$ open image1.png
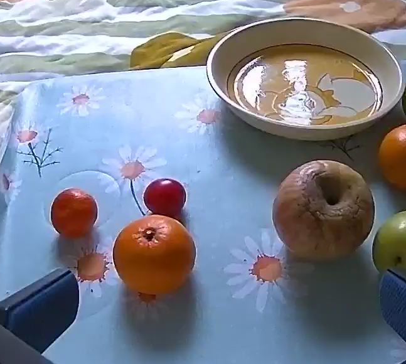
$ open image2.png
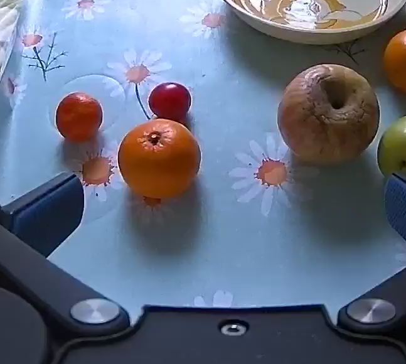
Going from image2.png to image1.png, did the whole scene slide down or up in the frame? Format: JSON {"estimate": "down"}
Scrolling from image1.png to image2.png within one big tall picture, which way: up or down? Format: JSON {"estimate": "down"}
